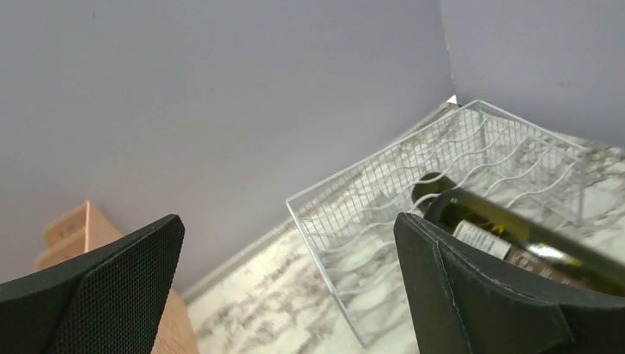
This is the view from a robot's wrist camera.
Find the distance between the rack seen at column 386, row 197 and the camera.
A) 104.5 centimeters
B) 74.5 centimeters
B
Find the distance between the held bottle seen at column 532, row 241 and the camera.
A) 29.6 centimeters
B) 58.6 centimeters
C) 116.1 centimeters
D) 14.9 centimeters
A
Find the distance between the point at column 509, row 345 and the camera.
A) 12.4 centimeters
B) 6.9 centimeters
B
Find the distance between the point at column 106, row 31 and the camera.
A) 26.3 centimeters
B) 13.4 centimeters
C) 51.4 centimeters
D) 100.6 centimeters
C
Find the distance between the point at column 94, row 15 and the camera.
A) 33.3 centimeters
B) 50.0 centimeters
B
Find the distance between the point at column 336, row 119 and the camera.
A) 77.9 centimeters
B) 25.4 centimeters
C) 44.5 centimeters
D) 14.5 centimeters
A
